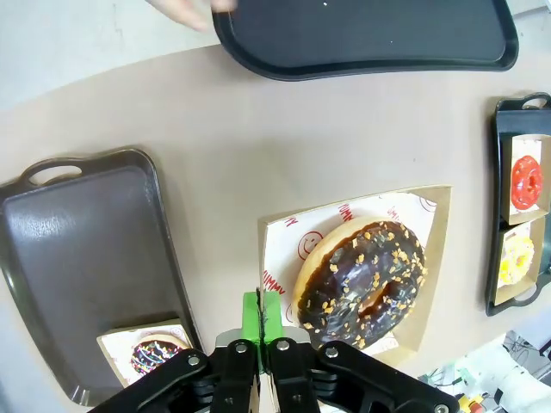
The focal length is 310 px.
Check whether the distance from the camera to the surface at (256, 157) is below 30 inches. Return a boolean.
true
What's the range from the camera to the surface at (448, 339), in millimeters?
about 487 millimeters
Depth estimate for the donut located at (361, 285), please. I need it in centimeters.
about 14.5 centimeters
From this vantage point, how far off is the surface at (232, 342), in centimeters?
about 10.1 centimeters
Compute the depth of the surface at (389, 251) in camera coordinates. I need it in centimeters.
about 14.9 centimeters
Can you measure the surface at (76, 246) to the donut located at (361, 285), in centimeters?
about 37.1 centimeters
